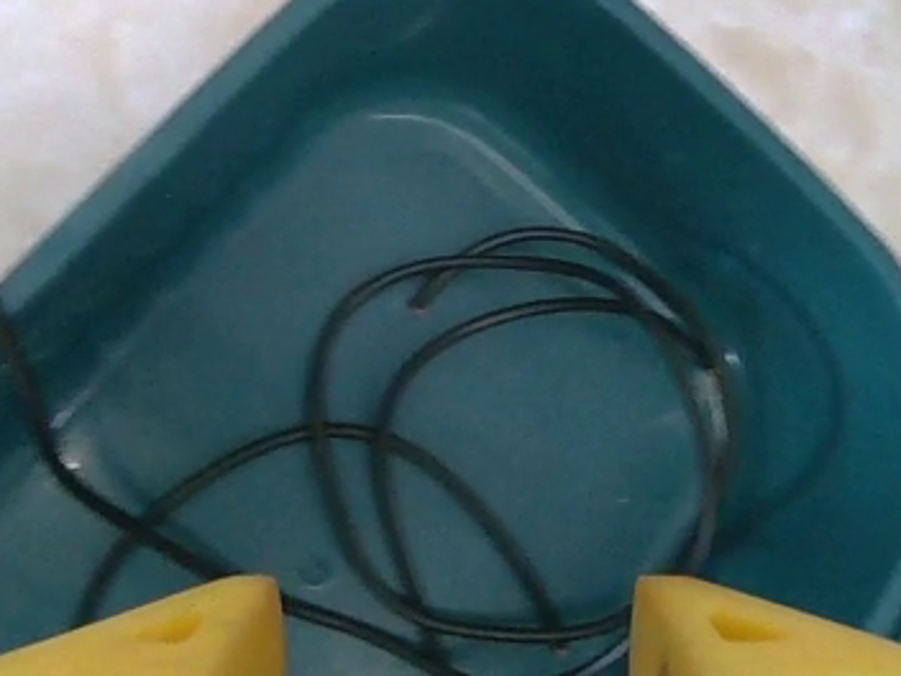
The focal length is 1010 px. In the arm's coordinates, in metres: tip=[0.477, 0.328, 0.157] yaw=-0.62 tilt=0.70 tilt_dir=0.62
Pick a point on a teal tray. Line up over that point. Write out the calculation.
Teal tray: at (835, 311)
Going straight down, the gripper lands at: (290, 529)
Error right in the image ~ 0.111 m
Error up in the image ~ 0.045 m
Image right, in the arm's axes = (cos(yaw), sin(yaw)) = (cos(-0.62), sin(-0.62)) = (0.814, -0.581)
Image up, in the arm's axes = (-sin(yaw), cos(yaw)) = (0.581, 0.814)
Move = error right * image right + error up * image up = 0.111 * (0.814, -0.581) + 0.045 * (0.581, 0.814) = (0.116, -0.028) m
Target = tip + move = (0.477, 0.328) + (0.116, -0.028) = (0.593, 0.300) m
Distance to move = sqrt(0.116**2 + (-0.028)**2) = 0.119 m
Lined up already (within 0.02 m)? 0.119 >= 0.02, so no
